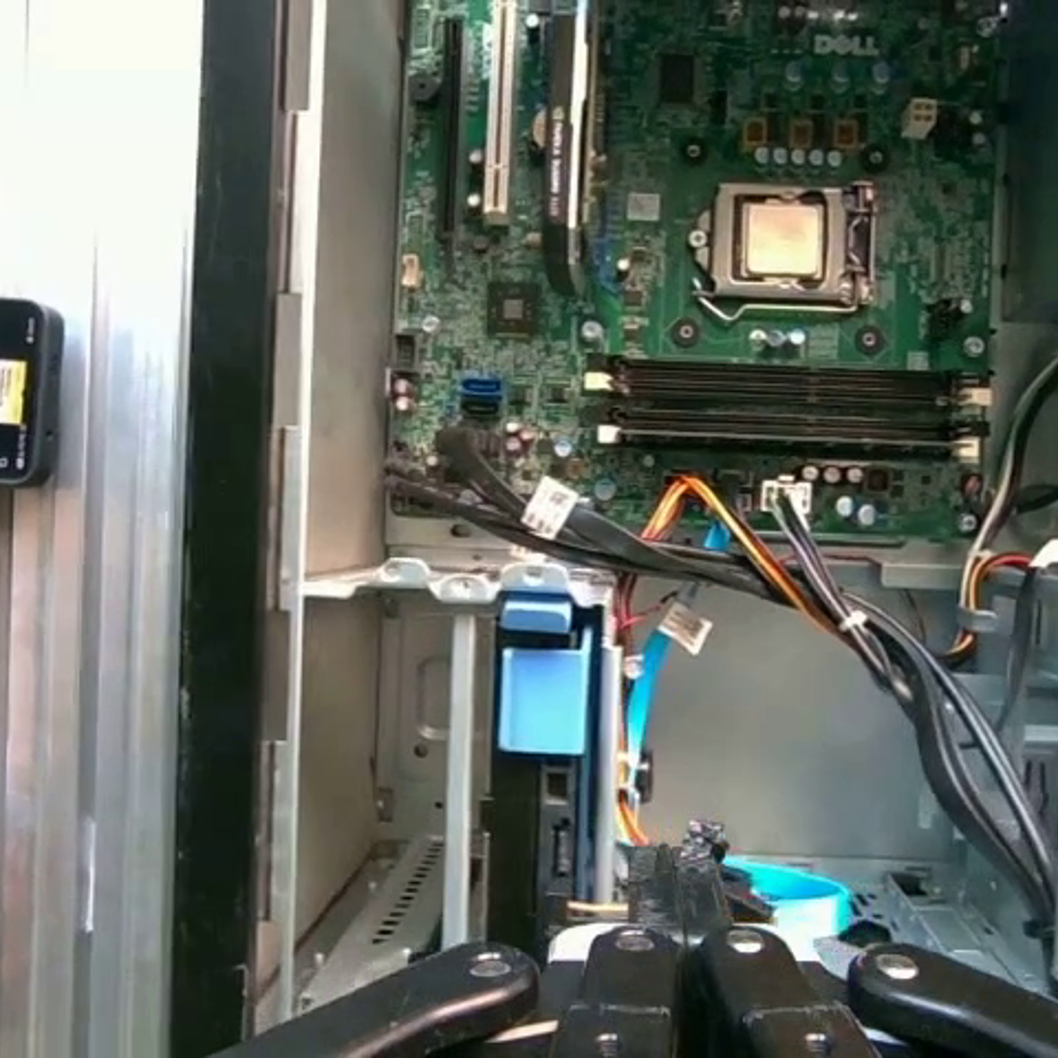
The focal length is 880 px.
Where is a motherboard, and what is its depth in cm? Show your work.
Position in the image: (695, 225)
Opposite edges: (403, 256), (993, 273)
Size in pixels = sqrt((993 - 403)**2 + (273 - 256)**2) = 590 px
Actual size ~ 24.1 cm
Distance from the camera = focal length * actual size / size in pixels = 880 * 24.1 / 590 = 35.9 cm
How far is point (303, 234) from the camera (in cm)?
20.8
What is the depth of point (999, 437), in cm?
36.1
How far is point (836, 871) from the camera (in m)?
0.372
